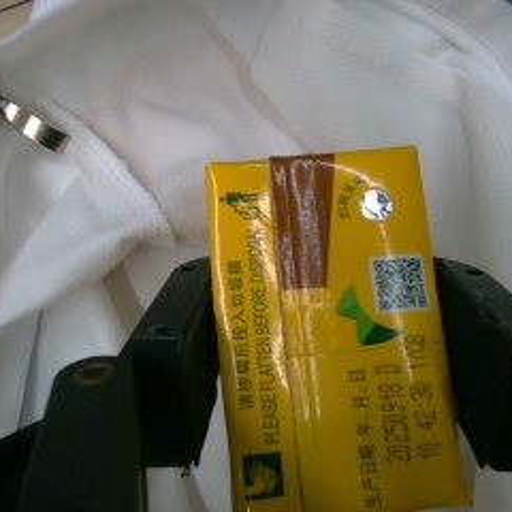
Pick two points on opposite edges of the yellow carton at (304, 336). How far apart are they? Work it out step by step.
Real size ~ 3.5 cm
Edges: (221, 344), (439, 325)
Size in pixels = sqrt((439 - 221)**2 + (344 - 325)**2) = 219 px
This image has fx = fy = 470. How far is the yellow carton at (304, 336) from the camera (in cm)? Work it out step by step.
Depth = focal length * real size / size in pixels = 470 * 3.5 / 219 = 7.5 cm
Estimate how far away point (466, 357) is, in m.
0.076
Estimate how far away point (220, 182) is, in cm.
7.5
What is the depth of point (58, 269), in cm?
14.6
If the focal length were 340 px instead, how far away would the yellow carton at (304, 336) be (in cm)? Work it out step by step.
Depth = focal length * real size / size in pixels = 340 * 3.5 / 219 = 5.4 cm
